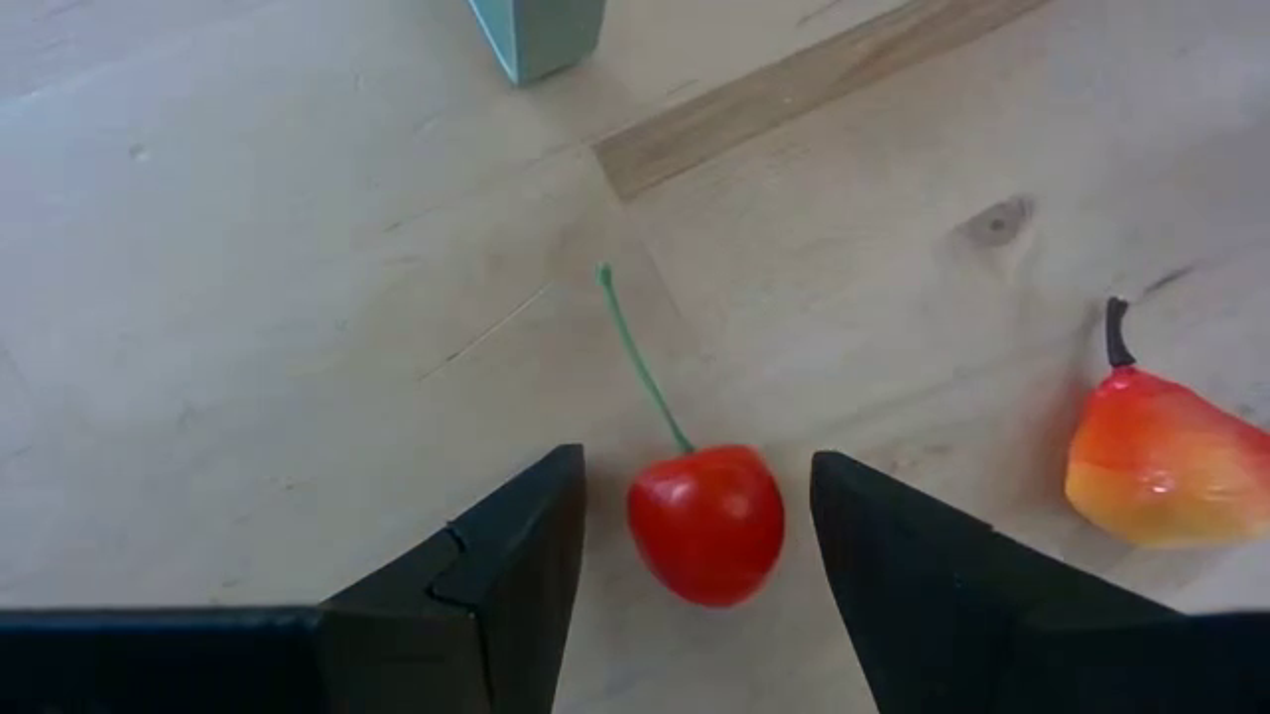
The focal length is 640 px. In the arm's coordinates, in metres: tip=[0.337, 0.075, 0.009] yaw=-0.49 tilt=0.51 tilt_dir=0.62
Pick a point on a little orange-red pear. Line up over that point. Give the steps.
Little orange-red pear: at (1165, 461)
Spot straight below the gripper: (700, 474)
Error right in the picture: about 0.075 m
Error up in the picture: about 0.002 m
Picture right, in the arm's axes = (cos(yaw), sin(yaw)) = (cos(-0.49), sin(-0.49)) = (0.882, -0.471)
Picture up, in the arm's axes = (-sin(yaw), cos(yaw)) = (0.471, 0.882)
Move = error right * picture right + error up * picture up = 0.075 * (0.882, -0.471) + 0.002 * (0.471, 0.882) = (0.067, -0.034) m
Target = tip + move = (0.337, 0.075) + (0.067, -0.034) = (0.404, 0.041) m
Distance to move = sqrt(0.067^2 + (-0.034)^2) = 0.075 m
Lined up before moving (within 0.02 m)? 0.075 >= 0.02, so no
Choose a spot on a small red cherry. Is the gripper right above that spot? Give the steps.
Small red cherry: at (707, 520)
Spot straight below the gripper: (700, 474)
Error right in the picture: about -0.004 m
Error up in the picture: about -0.005 m
Picture right, in the arm's axes = (cos(yaw), sin(yaw)) = (cos(-0.49), sin(-0.49)) = (0.882, -0.471)
Picture up, in the arm's axes = (-sin(yaw), cos(yaw)) = (0.471, 0.882)
Move = error right * picture right + error up * picture up = -0.004 * (0.882, -0.471) + (-0.005) * (0.471, 0.882) = (-0.006, -0.003) m
Target = tip + move = (0.337, 0.075) + (-0.006, -0.003) = (0.331, 0.072) m
Distance to move = sqrt((-0.006)^2 + (-0.003)^2) = 0.007 m
Lined up (within 0.02 m)? 0.007 < 0.02, so yes
